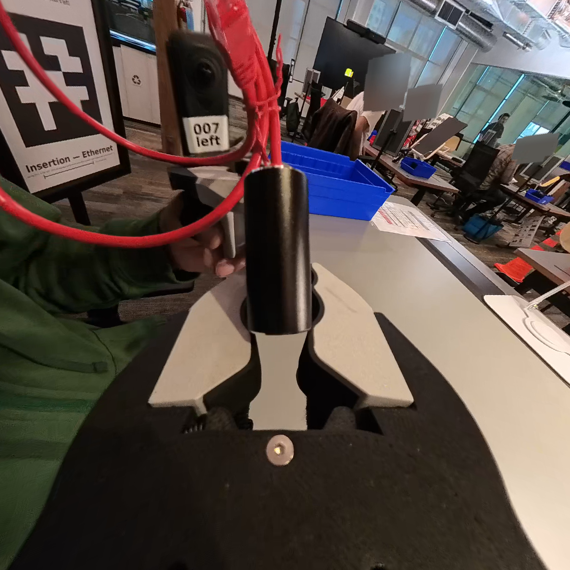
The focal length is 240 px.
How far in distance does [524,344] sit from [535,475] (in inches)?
10.96

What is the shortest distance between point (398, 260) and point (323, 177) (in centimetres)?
26.4

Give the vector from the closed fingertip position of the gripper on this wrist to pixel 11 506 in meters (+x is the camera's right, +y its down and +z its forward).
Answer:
(-0.180, 0.156, 0.014)

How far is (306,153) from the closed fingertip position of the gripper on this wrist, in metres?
0.67

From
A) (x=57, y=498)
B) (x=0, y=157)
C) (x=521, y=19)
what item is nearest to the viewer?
(x=57, y=498)

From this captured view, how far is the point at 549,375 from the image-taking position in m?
0.43

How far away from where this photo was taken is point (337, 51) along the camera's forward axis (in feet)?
15.12

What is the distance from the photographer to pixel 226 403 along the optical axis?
2.68 inches

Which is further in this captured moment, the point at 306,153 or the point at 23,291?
the point at 306,153

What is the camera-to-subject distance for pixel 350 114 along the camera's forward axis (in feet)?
6.77

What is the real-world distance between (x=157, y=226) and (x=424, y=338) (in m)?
0.43

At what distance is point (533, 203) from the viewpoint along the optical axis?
3227 millimetres

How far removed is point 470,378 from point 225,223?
0.43 m

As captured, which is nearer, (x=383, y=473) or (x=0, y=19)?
(x=383, y=473)

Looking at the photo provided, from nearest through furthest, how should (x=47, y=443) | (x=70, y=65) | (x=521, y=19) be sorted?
1. (x=47, y=443)
2. (x=70, y=65)
3. (x=521, y=19)

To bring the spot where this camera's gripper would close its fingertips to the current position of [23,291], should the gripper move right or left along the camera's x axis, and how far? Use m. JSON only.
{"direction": "left", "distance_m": 0.304}

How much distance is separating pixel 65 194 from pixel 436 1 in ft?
25.89

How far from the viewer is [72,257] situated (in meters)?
0.29

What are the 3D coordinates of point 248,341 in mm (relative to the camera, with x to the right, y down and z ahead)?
(-12, 19, 81)

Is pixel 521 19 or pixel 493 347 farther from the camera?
pixel 521 19

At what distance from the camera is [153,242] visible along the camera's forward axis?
122mm

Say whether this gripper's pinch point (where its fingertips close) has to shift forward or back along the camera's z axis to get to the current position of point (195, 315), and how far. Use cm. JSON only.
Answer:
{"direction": "back", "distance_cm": 5.3}

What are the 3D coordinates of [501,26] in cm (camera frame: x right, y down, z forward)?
(424.0, -506.1, 468.8)

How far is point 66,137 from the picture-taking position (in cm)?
41.7

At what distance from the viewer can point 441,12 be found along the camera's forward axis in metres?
4.93

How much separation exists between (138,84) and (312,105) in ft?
7.10

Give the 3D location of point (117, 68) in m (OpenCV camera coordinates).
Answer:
(-1.945, -2.508, 2.770)
